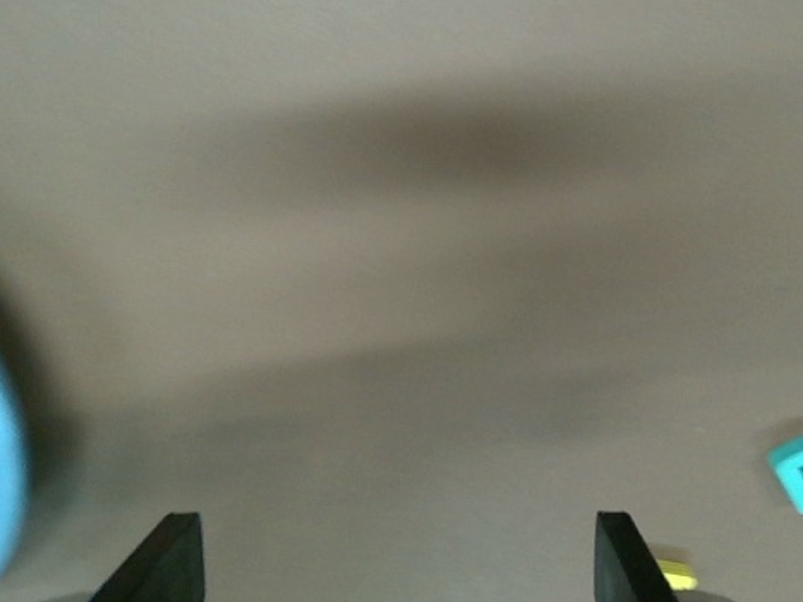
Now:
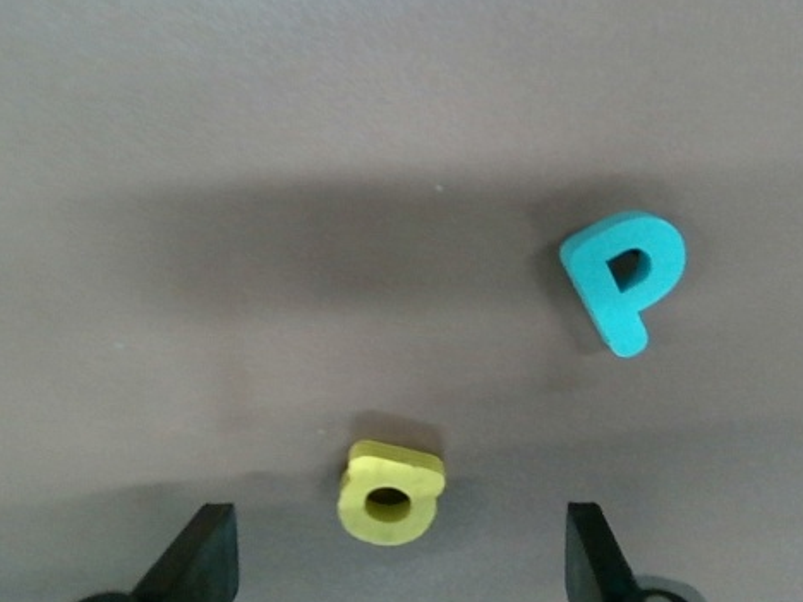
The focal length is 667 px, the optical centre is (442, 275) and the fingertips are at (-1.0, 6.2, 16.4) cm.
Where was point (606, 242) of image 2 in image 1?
[800, 458]
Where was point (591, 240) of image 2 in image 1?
[791, 457]
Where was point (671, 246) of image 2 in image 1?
out of view
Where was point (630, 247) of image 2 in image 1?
out of view
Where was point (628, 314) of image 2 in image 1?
out of view
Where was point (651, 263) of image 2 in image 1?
out of view
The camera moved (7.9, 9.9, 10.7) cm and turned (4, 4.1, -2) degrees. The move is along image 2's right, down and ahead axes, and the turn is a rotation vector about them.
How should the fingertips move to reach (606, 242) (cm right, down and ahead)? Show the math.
Match in image 1: (800, 458)
Lens distortion: small
Without the rotation = (800, 458) rotated by (-4, -4.1, 2) degrees = (741, 513)
Parallax in y = 513 - 242 = 271 px
Pixels from centre = 513 - 275 = 238 px
Depth = (focal length × move down - pixels from centre × move ahead) / parallax = (667 × 9.9 - 238 × 10.7) / 271 = (6603.3 - 2546.6) / 271 = 4056.7 / 271 = 15.0 cm
Right of the camera = (x - centre x) × depth / focal length = (606 - 442) × 15.0 / 667 = 3.7 cm
Down from the camera = (y - centre y) × depth / focal length = (242 - 275) × 15.0 / 667 = -0.7 cm
From the fingertips = (right, down, depth) - fingertips = (3.7, -0.7, 15.0) - (-1.0, 6.2, 16.4) = (4.7, -6.9, -1.4) cm
Between the fingers? no
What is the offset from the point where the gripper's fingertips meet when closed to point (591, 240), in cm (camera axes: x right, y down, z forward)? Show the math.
Match in image 1: (791, 457)
Lens distortion: small
Without the rotation = (791, 457) rotated by (-4, -4.1, 2) degrees = (732, 512)
Parallax in y = 512 - 240 = 272 px
Pixels from centre = 512 - 275 = 237 px
Depth = (focal length × move down - pixels from centre × move ahead) / parallax = (667 × 9.9 - 237 × 10.7) / 272 = (6603.3 - 2535.9) / 272 = 4067.4 / 272 = 15.0 cm
Right of the camera = (x - centre x) × depth / focal length = (591 - 442) × 15.0 / 667 = 3.4 cm
Down from the camera = (y - centre y) × depth / focal length = (240 - 275) × 15.0 / 667 = -0.8 cm
From the fingertips = (right, down, depth) - fingertips = (3.4, -0.8, 15.0) - (-1.0, 6.2, 16.4) = (4.4, -7.0, -1.4) cm
Between the fingers? no
